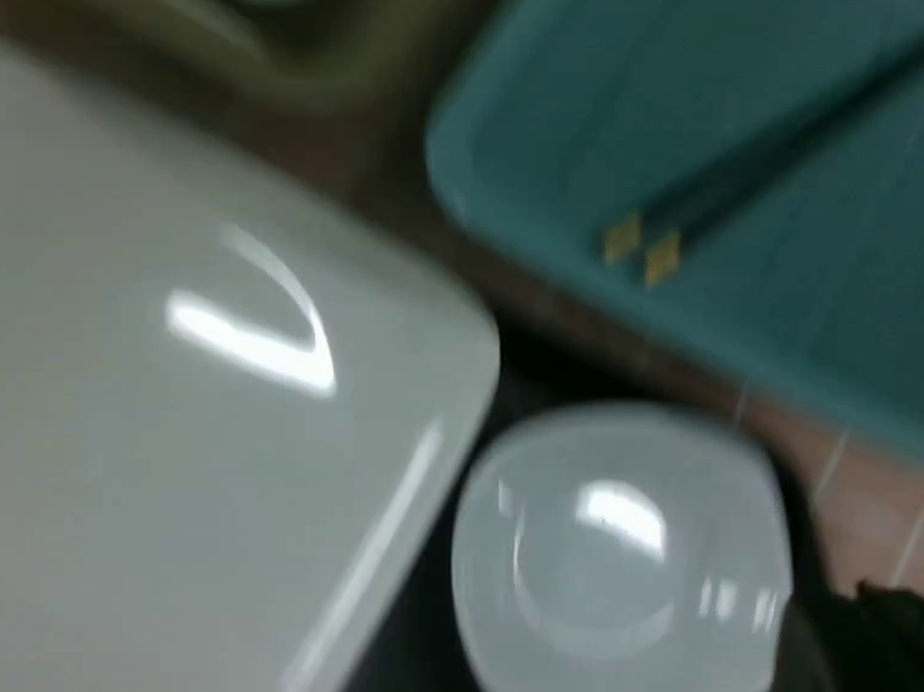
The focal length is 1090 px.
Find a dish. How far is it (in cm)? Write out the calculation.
Pixel: (619, 571)
Edges: (452, 588), (790, 560)
Apparent size = sqrt((790 - 452)^2 + (588 - 560)^2) = 339 px
Physical size: about 12.2 cm
Distance from the camera = focal length * physical size / apparent size = 1090 * 12.2 / 339 = 39.2 cm
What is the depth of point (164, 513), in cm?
34.4
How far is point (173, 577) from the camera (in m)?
0.343
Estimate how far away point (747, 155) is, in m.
0.418
